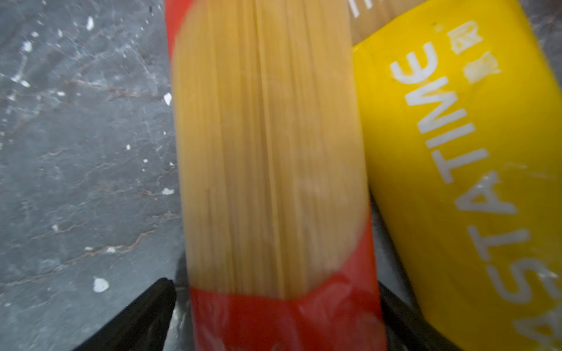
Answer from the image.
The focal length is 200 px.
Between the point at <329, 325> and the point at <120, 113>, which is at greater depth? the point at <120, 113>
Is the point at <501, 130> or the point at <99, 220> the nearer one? the point at <501, 130>
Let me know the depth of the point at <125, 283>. 101 millimetres
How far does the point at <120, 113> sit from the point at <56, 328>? 109 millimetres
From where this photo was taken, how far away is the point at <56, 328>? 100 millimetres
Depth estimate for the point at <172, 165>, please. 106 millimetres
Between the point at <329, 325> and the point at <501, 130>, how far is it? 92 millimetres
